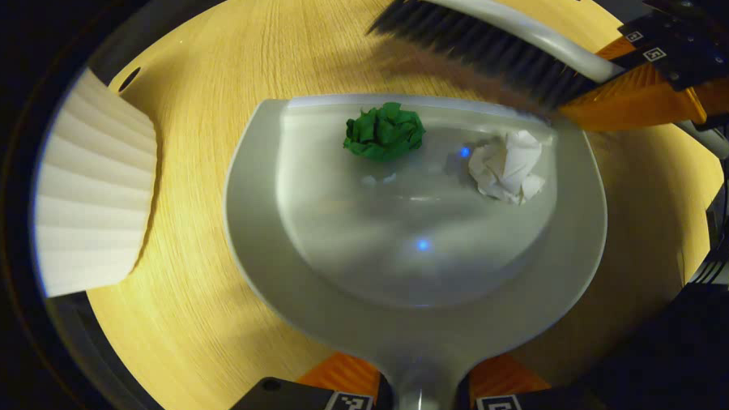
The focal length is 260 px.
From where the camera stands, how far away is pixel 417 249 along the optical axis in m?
0.153

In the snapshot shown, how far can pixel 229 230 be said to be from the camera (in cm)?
12.6

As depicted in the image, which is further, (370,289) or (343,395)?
(370,289)

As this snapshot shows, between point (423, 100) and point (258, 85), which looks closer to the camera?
point (423, 100)

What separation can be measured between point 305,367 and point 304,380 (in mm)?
121

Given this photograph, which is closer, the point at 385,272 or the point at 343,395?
the point at 343,395

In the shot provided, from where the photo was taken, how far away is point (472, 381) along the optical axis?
0.071 meters

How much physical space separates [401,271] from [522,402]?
4.32 inches

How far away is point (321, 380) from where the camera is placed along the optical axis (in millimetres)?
80

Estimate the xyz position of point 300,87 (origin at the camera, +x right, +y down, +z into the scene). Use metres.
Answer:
(-0.061, -0.116, 0.202)

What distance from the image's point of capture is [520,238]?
14.0 centimetres

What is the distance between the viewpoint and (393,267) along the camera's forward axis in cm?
15.2

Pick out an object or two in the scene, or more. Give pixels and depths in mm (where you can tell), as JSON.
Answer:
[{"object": "wooden desktop", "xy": [228, 74]}, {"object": "white paper ball", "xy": [507, 166]}, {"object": "dark bristles", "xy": [471, 50]}, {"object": "dustpan", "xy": [414, 253], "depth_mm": 152}, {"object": "green paper ball", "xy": [384, 131]}, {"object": "white ribbed garbage bin", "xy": [94, 196]}]

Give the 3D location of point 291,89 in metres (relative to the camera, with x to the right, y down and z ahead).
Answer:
(-0.070, -0.115, 0.203)

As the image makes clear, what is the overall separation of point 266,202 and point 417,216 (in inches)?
3.84

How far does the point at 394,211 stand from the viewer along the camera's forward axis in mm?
160

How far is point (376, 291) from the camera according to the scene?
0.489ft

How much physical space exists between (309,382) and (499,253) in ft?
0.438
